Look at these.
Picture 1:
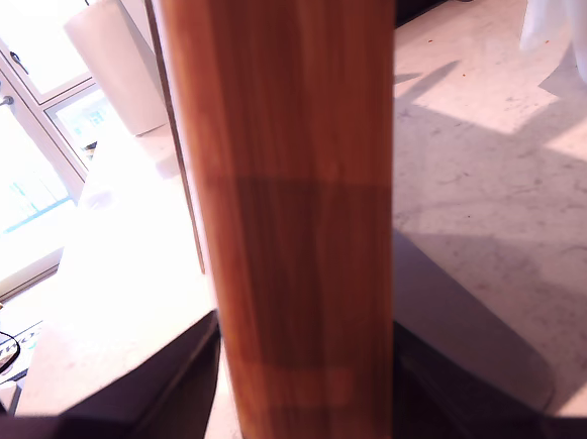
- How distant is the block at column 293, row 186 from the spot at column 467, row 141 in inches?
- That's roughly 11.5in.
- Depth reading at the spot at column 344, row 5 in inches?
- Estimated at 2.6in.
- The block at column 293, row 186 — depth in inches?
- Close to 2.9in.
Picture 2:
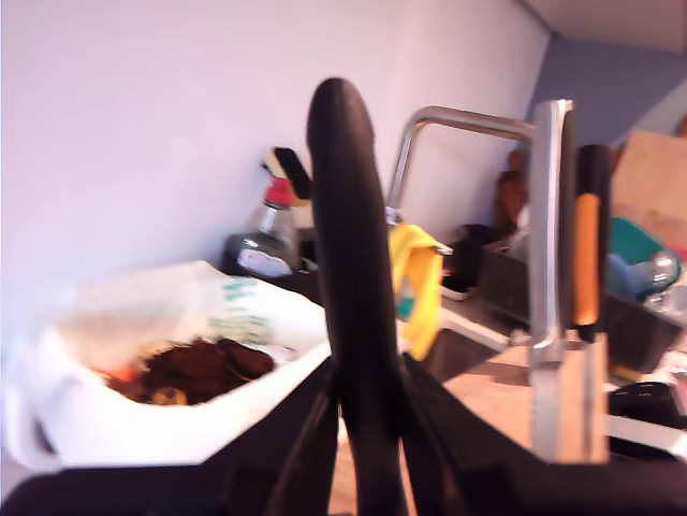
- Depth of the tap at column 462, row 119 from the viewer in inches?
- Maybe 26.4in.
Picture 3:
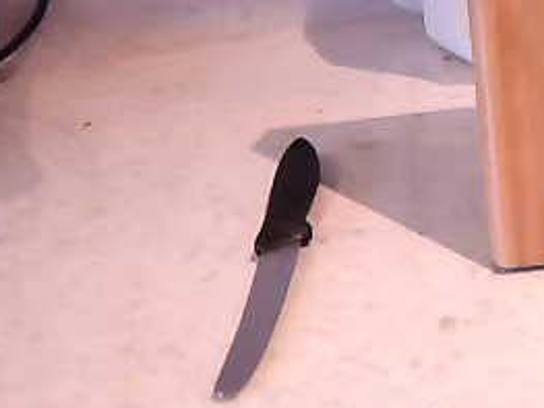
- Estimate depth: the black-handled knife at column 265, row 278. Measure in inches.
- 15.5in, roughly.
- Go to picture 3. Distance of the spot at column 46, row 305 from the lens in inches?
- Depth: 15.9in.
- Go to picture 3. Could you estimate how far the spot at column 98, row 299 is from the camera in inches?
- It's 15.8in away.
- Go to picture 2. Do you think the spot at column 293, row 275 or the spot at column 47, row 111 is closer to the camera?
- Going with the spot at column 47, row 111.
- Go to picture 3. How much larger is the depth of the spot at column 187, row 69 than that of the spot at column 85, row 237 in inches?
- Roughly 8.3in.
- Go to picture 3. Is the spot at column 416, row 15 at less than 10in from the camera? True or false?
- false
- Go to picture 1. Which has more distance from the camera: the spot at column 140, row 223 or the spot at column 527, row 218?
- The spot at column 140, row 223 is further.
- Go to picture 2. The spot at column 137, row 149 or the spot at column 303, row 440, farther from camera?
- The spot at column 137, row 149 is more distant.
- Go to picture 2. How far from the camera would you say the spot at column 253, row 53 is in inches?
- It's 21.5in away.
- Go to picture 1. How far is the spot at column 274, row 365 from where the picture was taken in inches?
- It's 3.5in away.
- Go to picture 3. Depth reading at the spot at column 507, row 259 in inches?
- It's about 14.6in away.
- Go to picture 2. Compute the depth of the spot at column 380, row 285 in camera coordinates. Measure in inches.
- Depth: 3.9in.
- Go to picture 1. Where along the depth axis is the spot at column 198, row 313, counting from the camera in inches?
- Around 11.7in.
